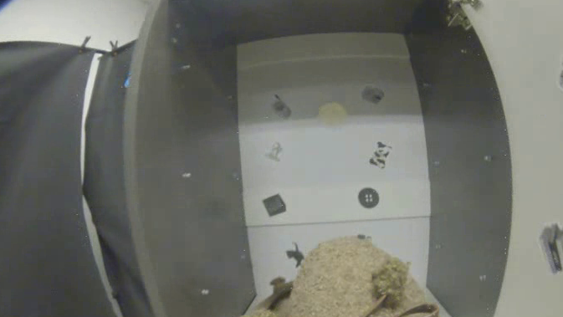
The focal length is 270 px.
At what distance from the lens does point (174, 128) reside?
0.964 ft

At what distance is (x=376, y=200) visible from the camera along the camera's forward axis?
1.485ft

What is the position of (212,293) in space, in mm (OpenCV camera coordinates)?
(-93, 190, 293)

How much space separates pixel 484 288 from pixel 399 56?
504 millimetres

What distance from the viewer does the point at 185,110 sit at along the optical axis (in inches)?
12.65

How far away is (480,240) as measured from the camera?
0.835ft

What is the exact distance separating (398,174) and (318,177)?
0.147 meters

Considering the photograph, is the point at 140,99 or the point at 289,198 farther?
the point at 289,198

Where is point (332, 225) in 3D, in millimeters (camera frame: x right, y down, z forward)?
(90, 134, 457)

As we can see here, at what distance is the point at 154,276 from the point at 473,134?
0.410 meters

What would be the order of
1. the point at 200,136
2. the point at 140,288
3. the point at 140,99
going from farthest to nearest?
the point at 140,288 > the point at 200,136 > the point at 140,99

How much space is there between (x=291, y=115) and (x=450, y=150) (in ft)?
0.933

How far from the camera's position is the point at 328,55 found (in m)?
0.510

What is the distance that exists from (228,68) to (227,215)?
314mm

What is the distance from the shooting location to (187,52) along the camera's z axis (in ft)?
1.100

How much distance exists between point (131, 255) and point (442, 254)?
883mm

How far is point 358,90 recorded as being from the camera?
489 millimetres

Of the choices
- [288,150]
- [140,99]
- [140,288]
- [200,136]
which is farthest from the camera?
[140,288]

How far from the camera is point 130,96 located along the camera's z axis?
0.757 feet

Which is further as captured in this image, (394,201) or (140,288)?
(140,288)

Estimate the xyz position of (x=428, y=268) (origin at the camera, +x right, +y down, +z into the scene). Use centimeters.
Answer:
(28.1, 22.4, 41.4)

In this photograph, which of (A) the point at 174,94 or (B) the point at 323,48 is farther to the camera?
(B) the point at 323,48

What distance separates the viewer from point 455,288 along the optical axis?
295 mm
